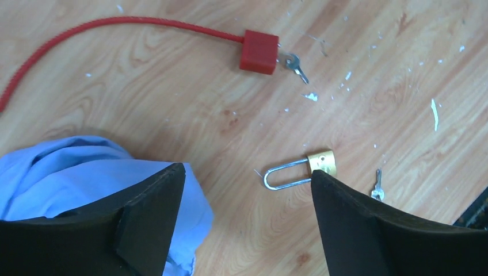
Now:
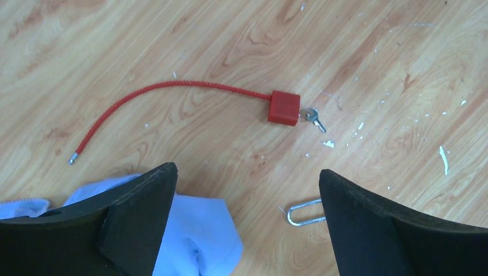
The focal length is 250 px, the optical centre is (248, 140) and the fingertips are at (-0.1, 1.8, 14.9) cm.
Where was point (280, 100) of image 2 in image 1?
[255, 43]
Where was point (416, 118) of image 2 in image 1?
[410, 66]
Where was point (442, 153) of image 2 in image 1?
[434, 107]
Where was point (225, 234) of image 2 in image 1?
[193, 204]
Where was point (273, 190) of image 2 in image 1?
[248, 150]
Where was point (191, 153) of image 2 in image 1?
[149, 110]
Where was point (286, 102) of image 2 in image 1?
[262, 46]
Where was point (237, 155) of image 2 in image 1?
[204, 111]
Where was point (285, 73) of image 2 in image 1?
[260, 10]
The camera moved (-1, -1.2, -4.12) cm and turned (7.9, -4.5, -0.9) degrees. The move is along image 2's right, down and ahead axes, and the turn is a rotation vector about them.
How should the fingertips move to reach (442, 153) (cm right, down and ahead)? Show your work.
Match in image 1: (434, 107)
Lens distortion: small
With the camera's turn undone = (434, 107) rotated by (-7.9, 4.5, 0.9) degrees = (465, 144)
Parallax in x = 465 - 442 = 23 px
Pixels from centre = 465 - 248 = 217 px
Depth = (focal length * move right - pixels from centre * move ahead) / parallax = (250 * (-1) - 217 * (-4.12)) / 23 = (-250 - (-894.04)) / 23 = 644.04 / 23 = 28.0 cm
Right of the camera ≈ 22.2 cm
Down from the camera ≈ 1.5 cm
Offset = (right, down, depth) - fingertips = (22.2, 1.5, 28.0) - (-0.1, 1.8, 14.9) = (22.3, -0.3, 13.1) cm
Is that point where the fingertips would close? no
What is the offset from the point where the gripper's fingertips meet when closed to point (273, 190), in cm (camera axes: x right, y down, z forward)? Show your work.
Match in image 1: (248, 150)
Lens distortion: small
With the camera's turn undone = (248, 150) rotated by (-7.9, 4.5, 0.9) degrees = (267, 185)
Parallax in x = 267 - 273 = -6 px, too small to triangulate
Depth by eye ≈ 28.2 cm
Right of the camera = (x - centre x) * depth / focal length = (273 - 248) * 28.2 / 250 = 2.8 cm
Down from the camera = (y - centre y) * depth / focal length = (190 - 140) * 28.2 / 250 = 5.6 cm
Offset = (right, down, depth) - fingertips = (2.8, 5.6, 28.2) - (-0.1, 1.8, 14.9) = (2.9, 3.8, 13.3) cm
Is that point where the fingertips would close? no
